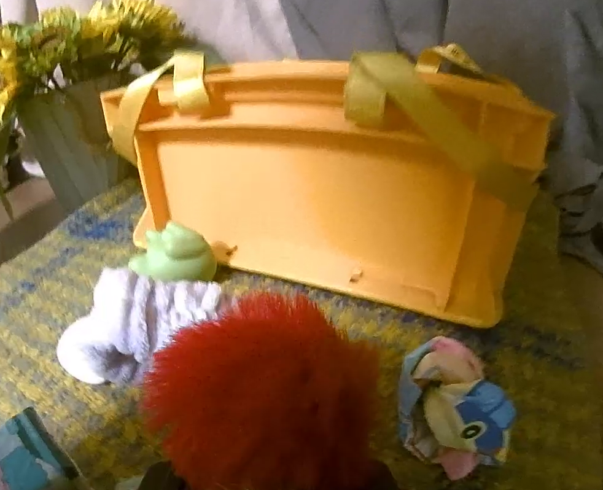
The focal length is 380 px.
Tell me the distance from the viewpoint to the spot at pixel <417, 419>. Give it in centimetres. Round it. Somewhere near 15 centimetres.
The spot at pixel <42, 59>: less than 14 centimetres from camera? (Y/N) N.
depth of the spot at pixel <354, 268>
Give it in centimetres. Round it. About 25 centimetres.
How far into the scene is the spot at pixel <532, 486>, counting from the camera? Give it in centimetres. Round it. I'd estimate 13 centimetres.
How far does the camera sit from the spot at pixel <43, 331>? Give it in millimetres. It's 221 millimetres away.
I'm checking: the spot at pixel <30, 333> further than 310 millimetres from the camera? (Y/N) N.
